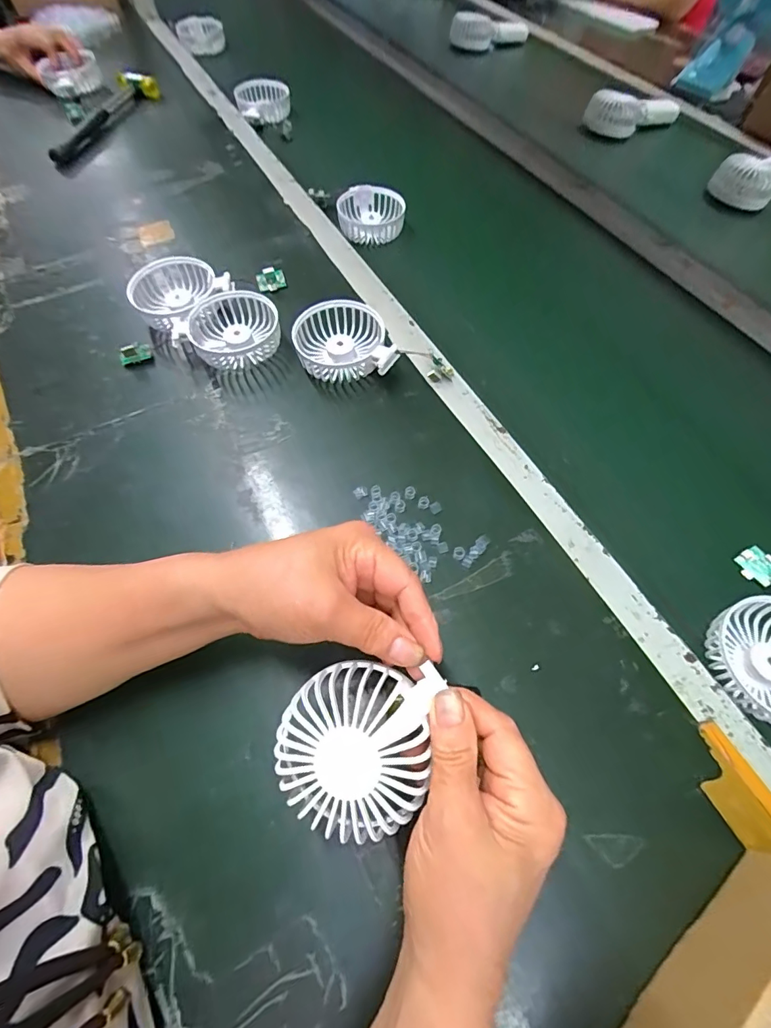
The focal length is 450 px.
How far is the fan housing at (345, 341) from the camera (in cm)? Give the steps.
Edge pixels: (293, 347), (396, 347)
Physical span ≈ 10.4 cm
Span in the image = 396 - 293 = 103 px
Depth = focal length · physical span / span in the image = 450 · 10.4 / 103 = 45.4 cm
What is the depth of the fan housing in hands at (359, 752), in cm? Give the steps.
Edge pixels: (359, 660), (359, 846)
Physical span ≈ 9.7 cm
Span in the image = 846 - 660 = 186 px
Depth = focal length · physical span / span in the image = 450 · 9.7 / 186 = 23.5 cm
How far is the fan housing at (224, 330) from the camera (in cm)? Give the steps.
Edge pixels: (179, 329), (281, 329)
Physical span ≈ 10.5 cm
Span in the image = 281 - 179 = 102 px
Depth = focal length · physical span / span in the image = 450 · 10.5 / 102 = 46.3 cm
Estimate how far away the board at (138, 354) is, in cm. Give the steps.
Edge pixels: (119, 359), (153, 351)
Physical span ≈ 3.4 cm
Span in the image = √((153 - 119)² + (359 - 351)²) = 35 px
Depth = focal length · physical span / span in the image = 450 · 3.4 / 35 = 43.7 cm
